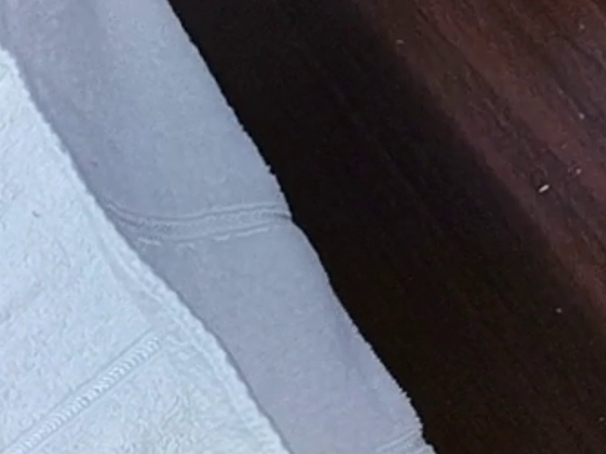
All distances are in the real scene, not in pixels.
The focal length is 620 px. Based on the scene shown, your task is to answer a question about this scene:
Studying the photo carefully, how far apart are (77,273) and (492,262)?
0.12 metres

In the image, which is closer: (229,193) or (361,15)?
(229,193)

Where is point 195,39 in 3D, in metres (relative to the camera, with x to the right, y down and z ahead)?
(-0.038, -0.065, 0.205)

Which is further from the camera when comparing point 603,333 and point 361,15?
point 361,15

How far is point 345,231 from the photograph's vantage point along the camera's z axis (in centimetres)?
18.6

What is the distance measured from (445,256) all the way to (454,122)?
0.04 m

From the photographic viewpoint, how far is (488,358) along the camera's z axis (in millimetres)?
174

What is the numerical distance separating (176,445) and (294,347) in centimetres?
4.9

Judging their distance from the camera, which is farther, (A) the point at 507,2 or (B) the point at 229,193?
(A) the point at 507,2

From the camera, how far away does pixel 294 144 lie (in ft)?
0.63

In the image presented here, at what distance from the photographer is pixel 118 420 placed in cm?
17.0

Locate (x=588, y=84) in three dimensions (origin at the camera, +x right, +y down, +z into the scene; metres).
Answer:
(0.093, -0.047, 0.183)

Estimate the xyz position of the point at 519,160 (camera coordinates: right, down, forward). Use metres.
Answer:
(0.067, -0.021, 0.182)

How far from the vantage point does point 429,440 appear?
172mm

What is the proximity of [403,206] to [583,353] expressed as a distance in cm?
7.1

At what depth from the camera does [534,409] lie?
169 mm

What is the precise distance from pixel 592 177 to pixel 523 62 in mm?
43

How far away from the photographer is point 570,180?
179mm

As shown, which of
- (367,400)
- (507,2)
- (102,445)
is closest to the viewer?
(367,400)

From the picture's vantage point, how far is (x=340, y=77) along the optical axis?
0.640 ft

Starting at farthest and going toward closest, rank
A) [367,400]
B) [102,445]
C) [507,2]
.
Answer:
[507,2] > [102,445] > [367,400]

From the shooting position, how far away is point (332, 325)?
0.15 metres

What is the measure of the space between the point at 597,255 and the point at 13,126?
19.4 cm
